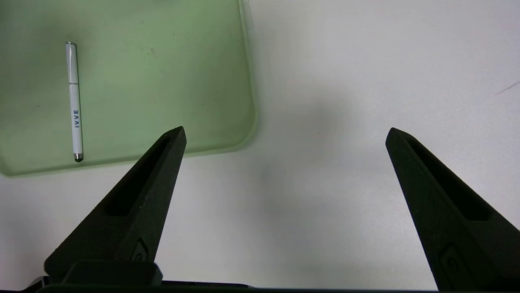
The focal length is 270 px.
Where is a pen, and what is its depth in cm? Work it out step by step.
Pixel: (69, 45)
Edges: (70, 42), (78, 162)
Span in pixels = sqrt((78 - 70)^2 + (162 - 42)^2) = 120 px
True span ≈ 14.1 cm
Depth = focal length * true span / span in pixels = 270 * 14.1 / 120 = 31.7 cm
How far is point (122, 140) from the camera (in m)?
0.303
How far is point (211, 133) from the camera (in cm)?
27.2
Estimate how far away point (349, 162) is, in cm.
23.7
